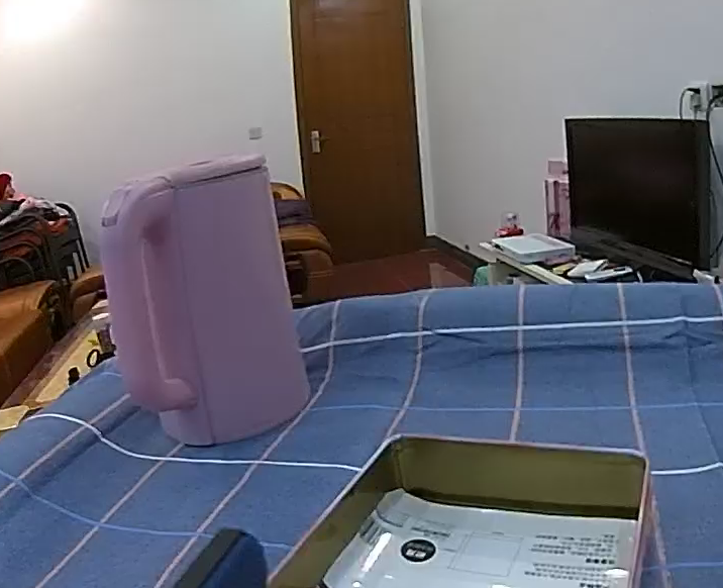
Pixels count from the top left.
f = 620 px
### Range to the surface at x=280, y=154, in cm?
436 centimetres.

### How far is the surface at x=46, y=247 from where the picture was taken, in cm?
361 centimetres.

### Depth estimate for the surface at x=432, y=541, please. Measure in cm.
32 centimetres.

### what is distance of the surface at x=45, y=6 to the camera
Measure in cm.
378 centimetres.

### How far from the camera would you say the surface at x=196, y=321 is, in cm?
46 centimetres.

### Of the surface at x=257, y=358 and the surface at x=290, y=217, which is a longer way from the camera?
The surface at x=290, y=217.

